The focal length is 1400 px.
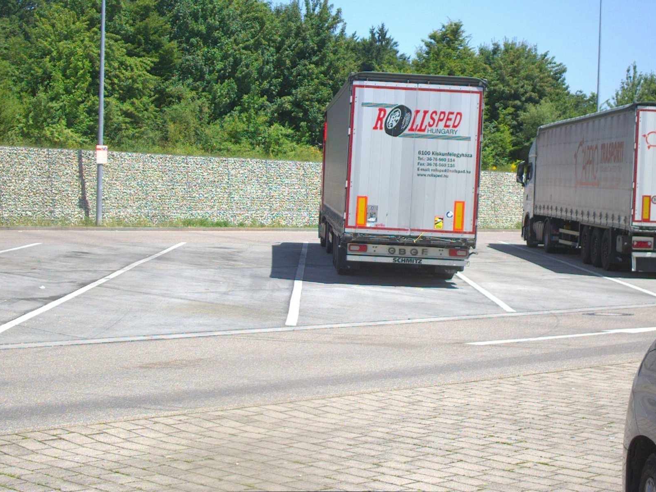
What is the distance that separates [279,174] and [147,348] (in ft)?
129

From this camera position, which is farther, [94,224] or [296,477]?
[94,224]

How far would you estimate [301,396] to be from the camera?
1135 cm

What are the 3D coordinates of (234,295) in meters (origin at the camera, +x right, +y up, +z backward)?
(-1.54, -0.81, -23.14)

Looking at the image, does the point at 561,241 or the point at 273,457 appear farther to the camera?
the point at 561,241

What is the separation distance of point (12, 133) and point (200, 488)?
141ft

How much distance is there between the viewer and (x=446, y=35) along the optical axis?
70368 mm

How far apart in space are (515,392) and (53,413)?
3.53 metres

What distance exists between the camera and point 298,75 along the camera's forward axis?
59.8 metres

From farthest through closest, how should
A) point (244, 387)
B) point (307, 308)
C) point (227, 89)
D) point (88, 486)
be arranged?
point (227, 89) → point (307, 308) → point (244, 387) → point (88, 486)

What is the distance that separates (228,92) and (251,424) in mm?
48094

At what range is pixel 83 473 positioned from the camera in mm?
7350

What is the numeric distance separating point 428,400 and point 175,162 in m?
41.4

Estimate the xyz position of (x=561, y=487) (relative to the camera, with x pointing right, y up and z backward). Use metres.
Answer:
(1.24, -1.27, -7.45)

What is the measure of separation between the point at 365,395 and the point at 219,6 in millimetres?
47429

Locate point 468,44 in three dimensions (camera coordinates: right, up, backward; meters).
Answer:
(6.96, 9.95, -69.78)

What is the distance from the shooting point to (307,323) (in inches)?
767

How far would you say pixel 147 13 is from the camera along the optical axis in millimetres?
55702

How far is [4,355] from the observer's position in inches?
576

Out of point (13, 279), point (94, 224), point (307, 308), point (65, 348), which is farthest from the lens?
point (94, 224)

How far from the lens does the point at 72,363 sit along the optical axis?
13.9 metres

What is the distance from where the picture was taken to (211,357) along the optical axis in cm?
1460

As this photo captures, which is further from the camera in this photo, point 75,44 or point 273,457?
point 75,44
